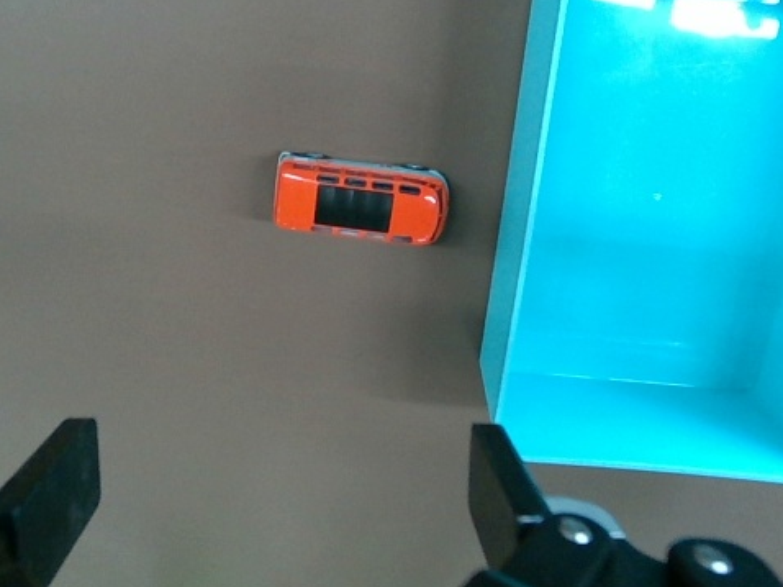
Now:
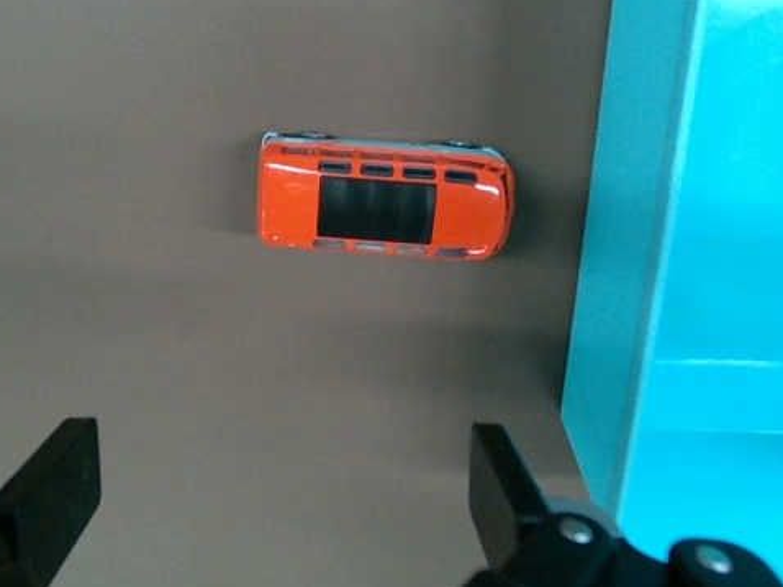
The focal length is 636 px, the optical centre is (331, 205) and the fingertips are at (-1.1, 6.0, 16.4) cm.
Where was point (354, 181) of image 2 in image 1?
[340, 189]
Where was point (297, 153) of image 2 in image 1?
[303, 168]
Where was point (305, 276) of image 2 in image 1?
[303, 251]
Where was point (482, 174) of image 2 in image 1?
[424, 189]
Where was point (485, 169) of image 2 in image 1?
[427, 185]
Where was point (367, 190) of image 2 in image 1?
[348, 195]
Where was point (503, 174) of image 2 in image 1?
[439, 189]
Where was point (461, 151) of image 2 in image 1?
[413, 172]
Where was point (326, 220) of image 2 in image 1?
[320, 214]
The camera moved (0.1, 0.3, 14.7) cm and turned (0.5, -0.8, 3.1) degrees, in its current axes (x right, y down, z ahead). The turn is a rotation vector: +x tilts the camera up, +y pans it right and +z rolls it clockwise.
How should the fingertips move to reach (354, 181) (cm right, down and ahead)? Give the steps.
In image 1: (340, 189)
Lens distortion: small
With the camera's turn undone = (340, 189) rotated by (-0.5, 0.8, -3.1) degrees = (348, 194)
Parallax in y = 194 - 181 = 13 px
Pixels from centre = 194 - 205 = -11 px
Depth = (focal length × move down - pixels from centre × move ahead) / parallax = (636 × 0.3 - (-11) × 14.7) / 13 = (190.8 - (-161.7)) / 13 = 352.5 / 13 = 27.1 cm
Right of the camera = (x - centre x) × depth / focal length = (354 - 331) × 27.1 / 636 = 1.0 cm
Down from the camera = (y - centre y) × depth / focal length = (181 - 205) × 27.1 / 636 = -1.0 cm
Offset = (right, down, depth) - fingertips = (1.0, -1.0, 27.1) - (-1.1, 6.0, 16.4) = (2.1, -7.0, 10.7) cm
Would the fingertips close on that exact spot? no
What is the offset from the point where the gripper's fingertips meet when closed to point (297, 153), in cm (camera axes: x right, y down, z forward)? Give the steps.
In image 1: (303, 168)
Lens distortion: small
With the camera's turn undone = (303, 168) rotated by (-0.5, 0.8, -3.1) degrees = (310, 175)
Parallax in y = 175 - 153 = 22 px
Pixels from centre = 175 - 205 = -30 px
Depth = (focal length × move down - pixels from centre × move ahead) / parallax = (636 × 0.3 - (-30) × 14.7) / 22 = (190.8 - (-441)) / 22 = 631.8 / 22 = 28.7 cm
Right of the camera = (x - centre x) × depth / focal length = (297 - 331) × 28.7 / 636 = -1.5 cm
Down from the camera = (y - centre y) × depth / focal length = (153 - 205) × 28.7 / 636 = -2.3 cm
Offset = (right, down, depth) - fingertips = (-1.5, -2.3, 28.7) - (-1.1, 6.0, 16.4) = (-0.4, -8.3, 12.3) cm
Would the fingertips close on that exact spot? no
